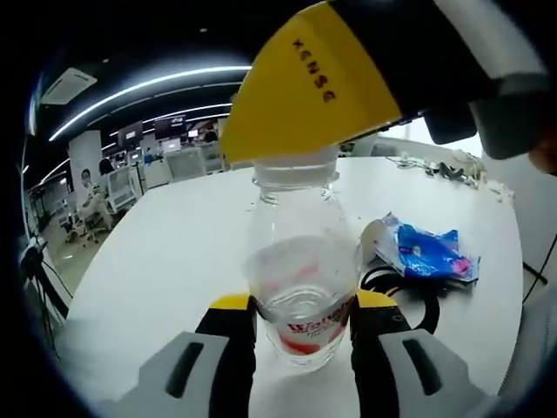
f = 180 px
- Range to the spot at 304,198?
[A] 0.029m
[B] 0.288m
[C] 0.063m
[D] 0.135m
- [C] 0.063m
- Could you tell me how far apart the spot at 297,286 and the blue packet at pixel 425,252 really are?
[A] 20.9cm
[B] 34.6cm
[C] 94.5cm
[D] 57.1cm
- [A] 20.9cm
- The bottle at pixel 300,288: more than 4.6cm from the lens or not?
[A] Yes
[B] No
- [A] Yes
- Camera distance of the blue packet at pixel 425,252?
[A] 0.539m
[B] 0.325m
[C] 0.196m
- [C] 0.196m
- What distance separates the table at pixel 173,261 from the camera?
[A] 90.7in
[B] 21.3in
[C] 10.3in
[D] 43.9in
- [C] 10.3in
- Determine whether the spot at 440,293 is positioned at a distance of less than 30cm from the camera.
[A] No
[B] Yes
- [B] Yes
